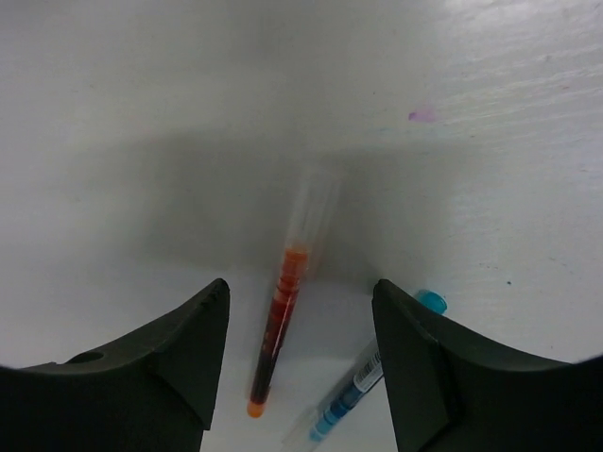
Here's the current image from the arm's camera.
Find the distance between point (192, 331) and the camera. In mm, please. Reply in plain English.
The depth is 95 mm.
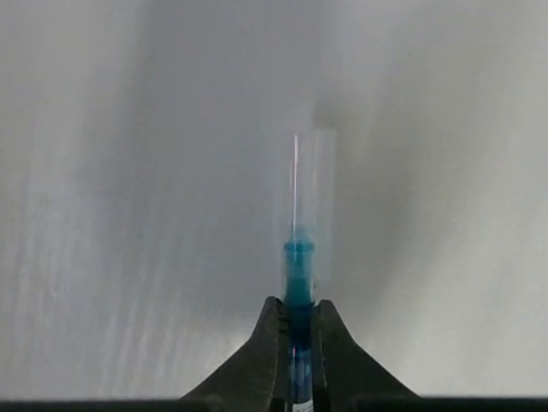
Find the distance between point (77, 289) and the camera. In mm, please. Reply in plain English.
The depth is 160 mm.
